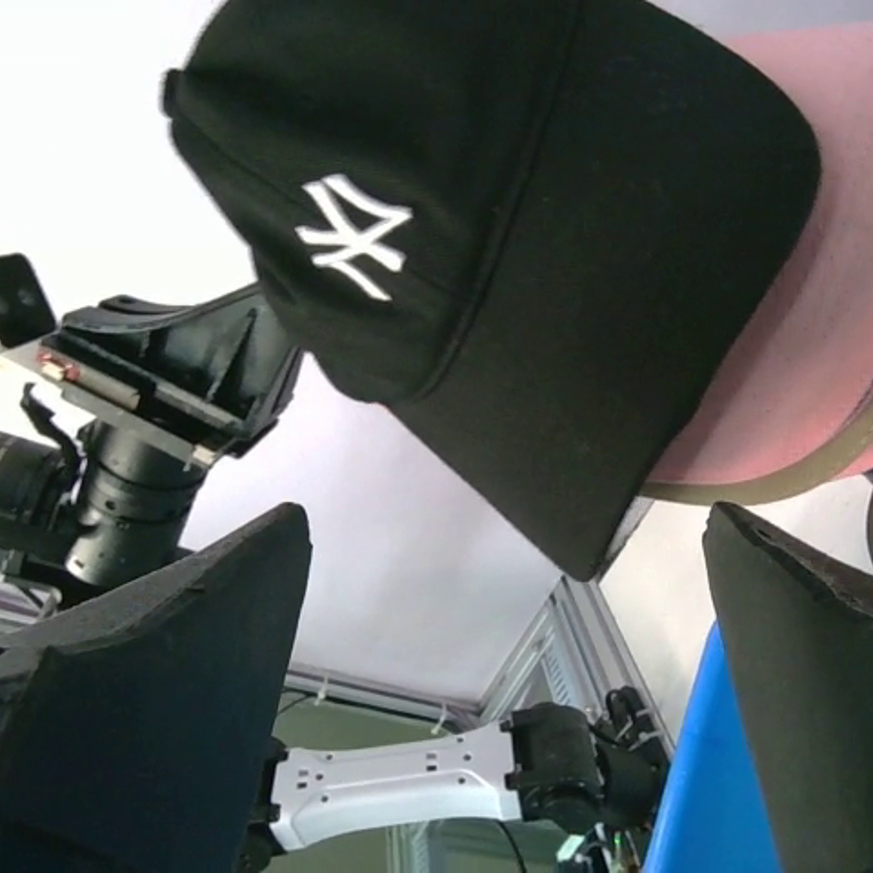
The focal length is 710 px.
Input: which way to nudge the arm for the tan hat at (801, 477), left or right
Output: right
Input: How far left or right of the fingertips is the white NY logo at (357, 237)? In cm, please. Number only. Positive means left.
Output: +4.2
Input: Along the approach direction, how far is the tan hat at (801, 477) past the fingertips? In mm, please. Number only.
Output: 39
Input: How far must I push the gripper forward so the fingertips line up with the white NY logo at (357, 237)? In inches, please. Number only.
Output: 3.5
